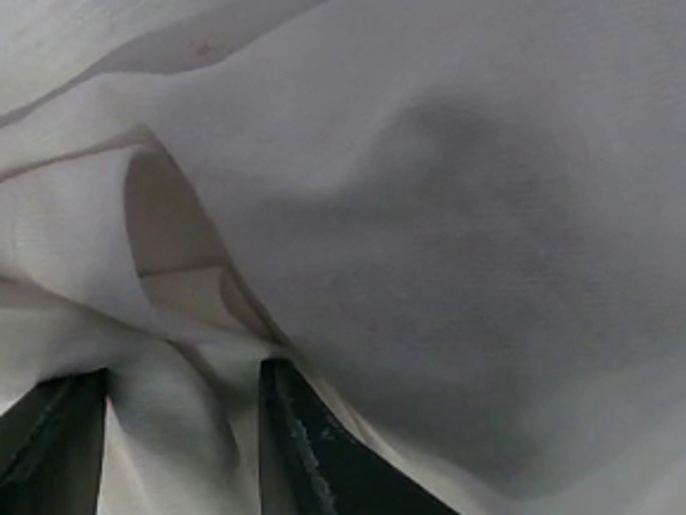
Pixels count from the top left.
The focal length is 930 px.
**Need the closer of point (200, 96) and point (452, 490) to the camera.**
point (200, 96)

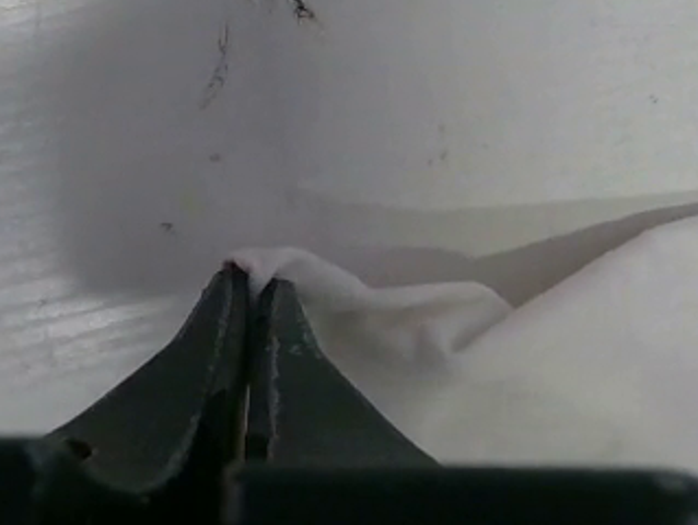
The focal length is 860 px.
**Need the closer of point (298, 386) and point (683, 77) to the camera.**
point (298, 386)

